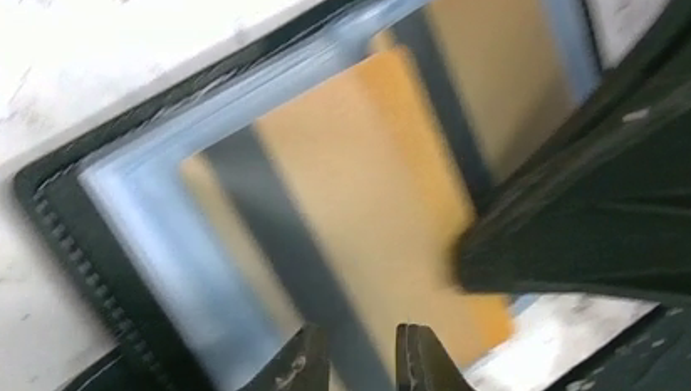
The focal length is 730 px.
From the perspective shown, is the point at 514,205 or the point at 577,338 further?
the point at 577,338

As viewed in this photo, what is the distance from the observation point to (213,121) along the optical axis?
153 mm

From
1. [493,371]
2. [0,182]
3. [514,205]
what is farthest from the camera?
[493,371]

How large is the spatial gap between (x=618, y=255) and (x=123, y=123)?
11.2 centimetres

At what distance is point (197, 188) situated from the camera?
15.3cm

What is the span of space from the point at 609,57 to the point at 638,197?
0.088 meters

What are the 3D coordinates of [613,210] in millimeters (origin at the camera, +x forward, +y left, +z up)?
(159, -60, -3)

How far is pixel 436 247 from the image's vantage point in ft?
0.591

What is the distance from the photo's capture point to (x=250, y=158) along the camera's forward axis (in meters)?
0.156

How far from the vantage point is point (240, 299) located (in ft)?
0.529

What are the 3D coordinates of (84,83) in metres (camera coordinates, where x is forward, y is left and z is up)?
(0.148, 0.051, 0.022)

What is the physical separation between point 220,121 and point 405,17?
5.2cm

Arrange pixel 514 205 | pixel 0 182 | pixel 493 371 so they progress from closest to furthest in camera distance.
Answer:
pixel 0 182
pixel 514 205
pixel 493 371

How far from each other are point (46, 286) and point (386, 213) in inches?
2.92

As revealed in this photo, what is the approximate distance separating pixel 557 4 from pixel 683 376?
0.522 feet

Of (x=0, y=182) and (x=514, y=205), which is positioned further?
(x=514, y=205)

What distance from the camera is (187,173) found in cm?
15.2

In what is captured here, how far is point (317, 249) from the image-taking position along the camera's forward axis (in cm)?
16.6

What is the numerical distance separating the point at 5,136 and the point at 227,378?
67 millimetres

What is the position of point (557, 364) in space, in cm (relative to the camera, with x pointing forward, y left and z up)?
(23.0, -6.9, -5.5)

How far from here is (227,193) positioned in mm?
155

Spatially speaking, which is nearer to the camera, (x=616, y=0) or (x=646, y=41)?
(x=646, y=41)

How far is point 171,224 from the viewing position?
6.01 inches
